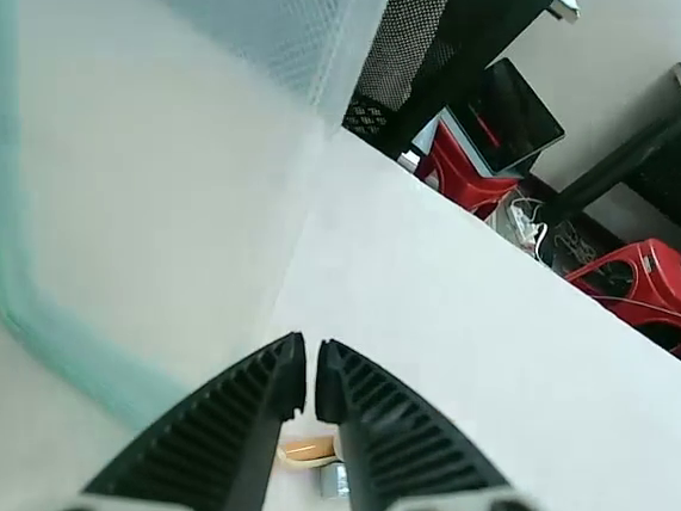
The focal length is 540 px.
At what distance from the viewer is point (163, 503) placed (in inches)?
3.15

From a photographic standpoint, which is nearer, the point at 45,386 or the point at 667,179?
the point at 45,386

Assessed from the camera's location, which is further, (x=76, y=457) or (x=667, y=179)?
(x=667, y=179)

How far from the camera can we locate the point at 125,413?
23.6 cm

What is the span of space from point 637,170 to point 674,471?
5.852ft

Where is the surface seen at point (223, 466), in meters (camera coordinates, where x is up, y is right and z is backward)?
(-0.035, -0.020, -0.090)

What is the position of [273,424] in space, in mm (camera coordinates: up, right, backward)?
(-36, -14, -113)

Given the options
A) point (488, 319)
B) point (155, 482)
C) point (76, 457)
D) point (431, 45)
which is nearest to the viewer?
point (155, 482)

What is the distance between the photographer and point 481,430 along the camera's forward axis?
0.36 meters

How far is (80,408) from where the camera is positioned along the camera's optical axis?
23.4 cm

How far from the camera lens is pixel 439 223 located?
48.1 cm

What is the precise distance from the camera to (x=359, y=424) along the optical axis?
0.331ft

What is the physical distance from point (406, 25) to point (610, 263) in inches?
54.86

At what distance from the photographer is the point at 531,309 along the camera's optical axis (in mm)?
484

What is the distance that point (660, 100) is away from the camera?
1871mm

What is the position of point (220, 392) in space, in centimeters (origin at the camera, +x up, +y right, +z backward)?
(-2.8, -2.4, -10.9)

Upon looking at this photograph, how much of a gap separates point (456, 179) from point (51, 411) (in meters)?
1.21

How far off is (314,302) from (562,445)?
0.22 meters

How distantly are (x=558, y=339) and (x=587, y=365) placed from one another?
0.114ft

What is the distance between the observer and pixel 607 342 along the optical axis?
524mm

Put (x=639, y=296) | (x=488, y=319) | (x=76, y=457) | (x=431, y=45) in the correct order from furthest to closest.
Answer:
(x=639, y=296), (x=431, y=45), (x=488, y=319), (x=76, y=457)

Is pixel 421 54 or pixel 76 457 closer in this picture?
pixel 76 457

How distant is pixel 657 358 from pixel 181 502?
23.51 inches
